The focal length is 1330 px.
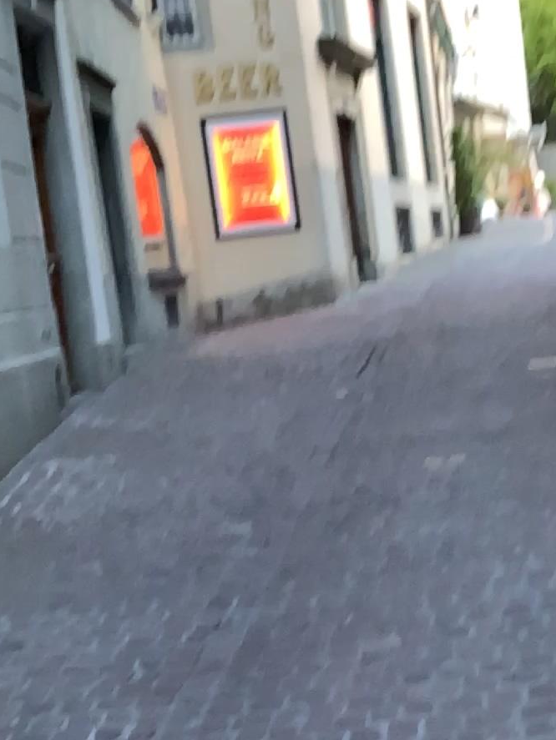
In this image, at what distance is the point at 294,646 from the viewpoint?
3716mm

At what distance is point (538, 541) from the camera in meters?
4.22

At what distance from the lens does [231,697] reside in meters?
3.45

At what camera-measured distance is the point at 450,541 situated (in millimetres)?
4406

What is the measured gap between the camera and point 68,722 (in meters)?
3.46

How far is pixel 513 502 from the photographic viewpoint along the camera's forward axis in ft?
15.4
